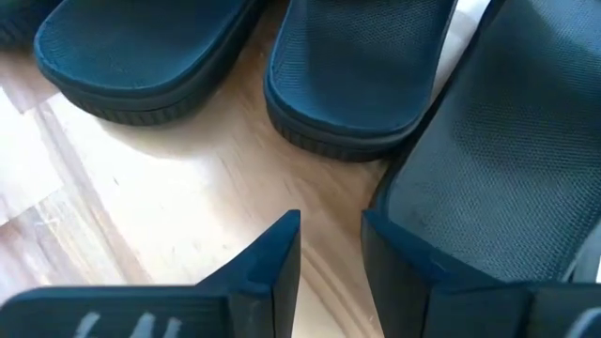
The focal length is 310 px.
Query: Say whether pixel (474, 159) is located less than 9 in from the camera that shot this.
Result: yes
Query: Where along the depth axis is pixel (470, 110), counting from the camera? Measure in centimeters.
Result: 13.7 cm
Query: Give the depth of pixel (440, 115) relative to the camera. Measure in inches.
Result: 5.4 in
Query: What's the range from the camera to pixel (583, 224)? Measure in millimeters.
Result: 120 mm
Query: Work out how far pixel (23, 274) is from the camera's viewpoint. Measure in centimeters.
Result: 13.0 cm
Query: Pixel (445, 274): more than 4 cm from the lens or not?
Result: yes
